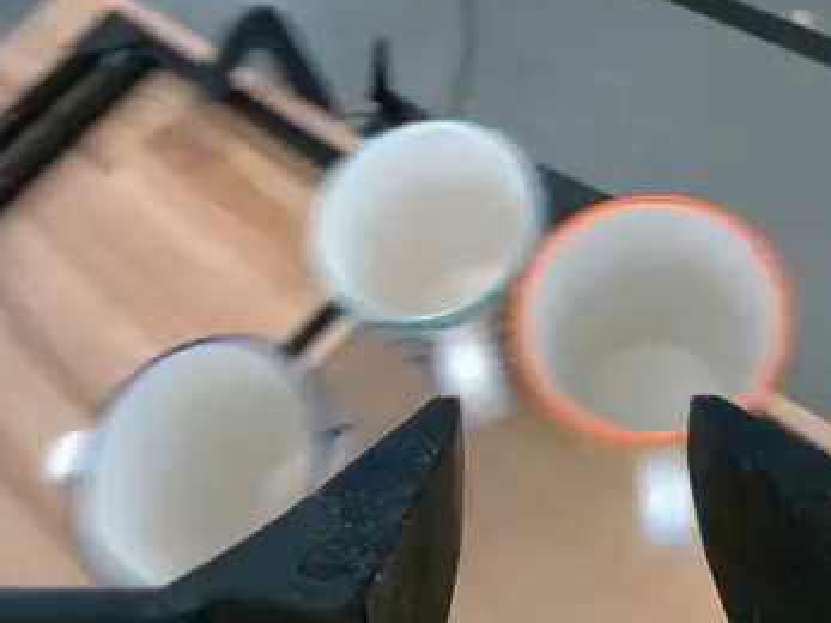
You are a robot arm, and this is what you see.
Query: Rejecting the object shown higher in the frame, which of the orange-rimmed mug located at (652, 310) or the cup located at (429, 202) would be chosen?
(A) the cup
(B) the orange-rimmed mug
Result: (B) the orange-rimmed mug
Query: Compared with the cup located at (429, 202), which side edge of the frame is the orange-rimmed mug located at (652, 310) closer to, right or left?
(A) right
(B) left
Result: (A) right
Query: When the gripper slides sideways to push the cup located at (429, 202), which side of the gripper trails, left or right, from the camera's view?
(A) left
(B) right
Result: (B) right
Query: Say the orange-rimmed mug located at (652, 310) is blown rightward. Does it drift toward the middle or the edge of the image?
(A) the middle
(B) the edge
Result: (B) the edge
